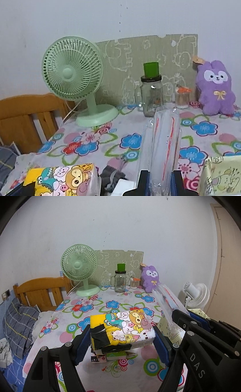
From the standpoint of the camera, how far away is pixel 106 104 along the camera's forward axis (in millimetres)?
760

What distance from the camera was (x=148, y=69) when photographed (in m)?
0.586

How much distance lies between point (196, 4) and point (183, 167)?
0.596m

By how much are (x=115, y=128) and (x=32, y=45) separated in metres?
0.609

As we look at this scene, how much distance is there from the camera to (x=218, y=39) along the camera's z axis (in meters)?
0.606

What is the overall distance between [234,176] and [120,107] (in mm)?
573

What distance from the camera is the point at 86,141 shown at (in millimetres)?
541

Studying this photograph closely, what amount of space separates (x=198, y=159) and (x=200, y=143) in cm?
6.9

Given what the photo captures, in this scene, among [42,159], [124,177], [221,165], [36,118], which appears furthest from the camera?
[36,118]

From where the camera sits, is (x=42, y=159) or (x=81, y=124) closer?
(x=42, y=159)

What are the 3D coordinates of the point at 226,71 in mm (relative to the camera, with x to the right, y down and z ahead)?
(392, -115, 584)

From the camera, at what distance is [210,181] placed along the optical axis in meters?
0.184

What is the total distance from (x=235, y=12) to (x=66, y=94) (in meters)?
0.706

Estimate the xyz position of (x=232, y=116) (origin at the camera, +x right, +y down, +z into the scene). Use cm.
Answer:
(38.3, 5.1, 52.7)

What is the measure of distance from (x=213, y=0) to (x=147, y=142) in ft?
2.229

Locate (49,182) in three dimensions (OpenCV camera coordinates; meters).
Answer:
(-0.065, 0.068, 0.133)

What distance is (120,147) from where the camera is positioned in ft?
1.564

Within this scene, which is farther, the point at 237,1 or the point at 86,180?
the point at 237,1

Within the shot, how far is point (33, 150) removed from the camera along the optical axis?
971mm

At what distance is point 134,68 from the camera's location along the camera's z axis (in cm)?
72.7

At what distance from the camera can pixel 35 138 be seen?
37.04 inches

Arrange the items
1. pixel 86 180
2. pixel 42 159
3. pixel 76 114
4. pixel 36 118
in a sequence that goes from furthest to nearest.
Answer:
pixel 36 118 > pixel 76 114 > pixel 42 159 > pixel 86 180
